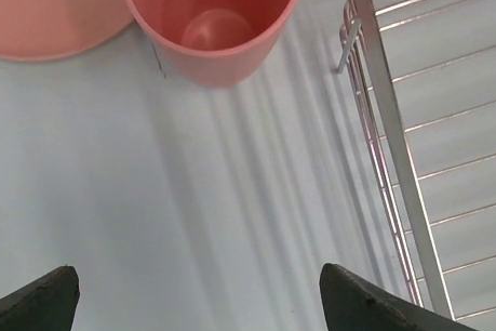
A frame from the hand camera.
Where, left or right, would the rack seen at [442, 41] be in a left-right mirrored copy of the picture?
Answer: Left
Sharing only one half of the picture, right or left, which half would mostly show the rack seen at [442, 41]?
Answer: Right
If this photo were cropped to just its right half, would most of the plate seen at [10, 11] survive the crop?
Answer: No
